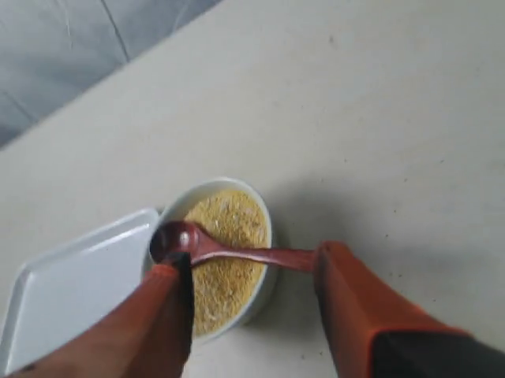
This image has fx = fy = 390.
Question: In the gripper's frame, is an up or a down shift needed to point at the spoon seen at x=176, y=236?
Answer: Move the gripper down.

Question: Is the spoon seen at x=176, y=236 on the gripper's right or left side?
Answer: For the spoon seen at x=176, y=236, it's left.

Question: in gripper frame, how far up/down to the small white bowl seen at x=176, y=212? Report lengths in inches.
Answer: Go 3.0 in down.

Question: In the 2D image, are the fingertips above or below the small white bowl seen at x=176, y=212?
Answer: The fingertips appear below the small white bowl seen at x=176, y=212 in the 2D image.

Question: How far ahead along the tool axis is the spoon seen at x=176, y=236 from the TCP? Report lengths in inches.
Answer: I'd say 7.0 in.

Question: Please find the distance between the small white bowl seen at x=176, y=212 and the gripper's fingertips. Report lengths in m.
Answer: 0.226 m from the fingertips.

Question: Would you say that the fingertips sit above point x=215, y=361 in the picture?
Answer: Yes.

